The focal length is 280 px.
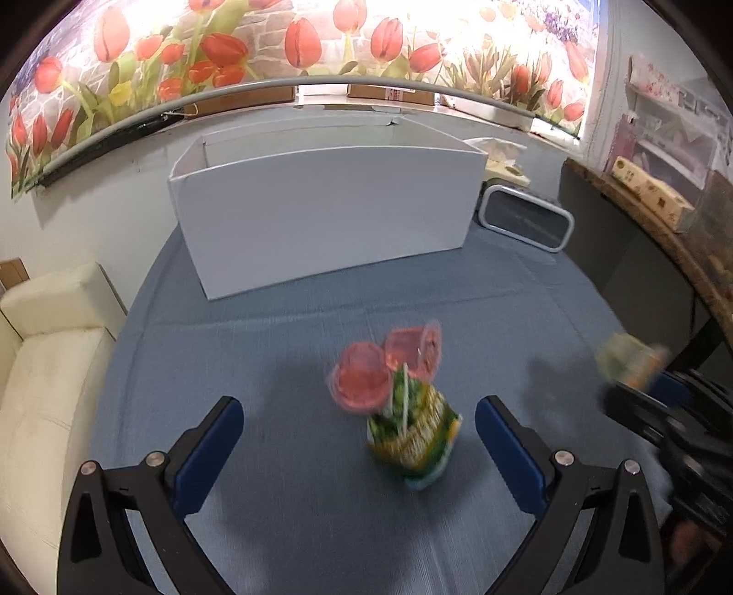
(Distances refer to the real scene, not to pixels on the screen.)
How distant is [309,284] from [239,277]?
63 mm

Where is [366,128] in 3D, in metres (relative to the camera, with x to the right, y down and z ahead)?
(0.008, -0.273, 0.345)

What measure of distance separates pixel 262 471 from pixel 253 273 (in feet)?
0.53

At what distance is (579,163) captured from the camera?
0.46 metres

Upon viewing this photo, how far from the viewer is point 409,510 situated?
0.13 meters

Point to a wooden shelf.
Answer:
(663, 233)

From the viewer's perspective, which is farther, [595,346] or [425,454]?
[595,346]

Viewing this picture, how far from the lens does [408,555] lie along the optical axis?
0.11 metres

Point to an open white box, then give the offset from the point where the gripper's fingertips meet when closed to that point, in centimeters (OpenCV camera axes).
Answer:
(320,214), offset (-3.3, -11.6, 8.4)

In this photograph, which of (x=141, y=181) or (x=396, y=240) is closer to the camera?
(x=396, y=240)

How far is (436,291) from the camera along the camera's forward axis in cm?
25.7

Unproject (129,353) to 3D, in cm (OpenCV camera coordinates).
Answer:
(-20.2, 3.2, 18.2)

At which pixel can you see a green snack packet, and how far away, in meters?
(412, 434), 0.131 meters

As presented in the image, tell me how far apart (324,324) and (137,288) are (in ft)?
2.21

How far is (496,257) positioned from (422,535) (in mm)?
296

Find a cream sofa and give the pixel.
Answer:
(50,366)

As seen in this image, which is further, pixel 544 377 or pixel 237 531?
pixel 544 377

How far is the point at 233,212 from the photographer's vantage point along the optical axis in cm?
18.3

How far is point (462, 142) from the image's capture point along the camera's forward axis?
251 mm

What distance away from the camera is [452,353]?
0.688 ft

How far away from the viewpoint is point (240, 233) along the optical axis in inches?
7.80
